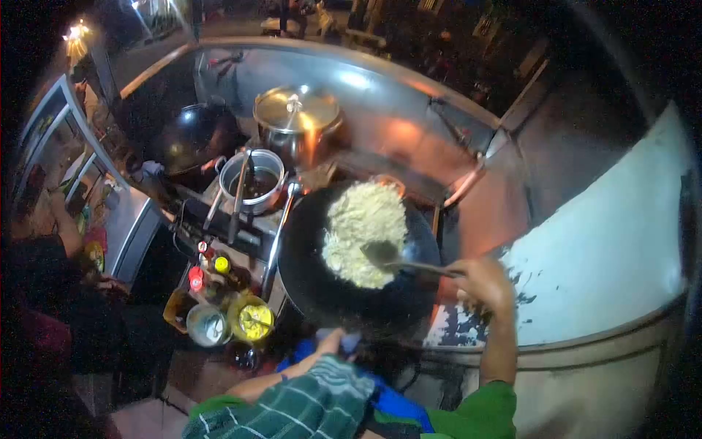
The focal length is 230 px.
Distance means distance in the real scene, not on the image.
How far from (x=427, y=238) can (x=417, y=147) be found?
1.372 feet

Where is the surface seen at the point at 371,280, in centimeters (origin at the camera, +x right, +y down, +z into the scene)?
(5.4, 17.1, 69.9)

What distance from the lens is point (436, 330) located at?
2.102 ft

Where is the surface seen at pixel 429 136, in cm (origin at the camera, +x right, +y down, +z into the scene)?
(31.0, -36.8, 83.6)

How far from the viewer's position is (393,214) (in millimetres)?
692

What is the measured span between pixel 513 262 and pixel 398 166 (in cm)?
65.5

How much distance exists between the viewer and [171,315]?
0.474 metres

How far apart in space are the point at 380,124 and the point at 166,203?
100.8 cm

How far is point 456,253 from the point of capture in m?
0.952

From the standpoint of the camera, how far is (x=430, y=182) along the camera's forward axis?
3.198 feet

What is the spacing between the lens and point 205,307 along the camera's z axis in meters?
0.572

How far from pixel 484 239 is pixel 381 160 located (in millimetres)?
555

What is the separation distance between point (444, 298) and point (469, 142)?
0.620 metres

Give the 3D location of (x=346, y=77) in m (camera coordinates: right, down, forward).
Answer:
(-0.031, -0.606, 0.770)

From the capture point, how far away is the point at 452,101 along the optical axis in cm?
74.7

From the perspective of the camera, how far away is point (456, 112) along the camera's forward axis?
2.487 feet

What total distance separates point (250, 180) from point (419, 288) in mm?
703

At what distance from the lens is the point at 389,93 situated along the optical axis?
2.540 ft
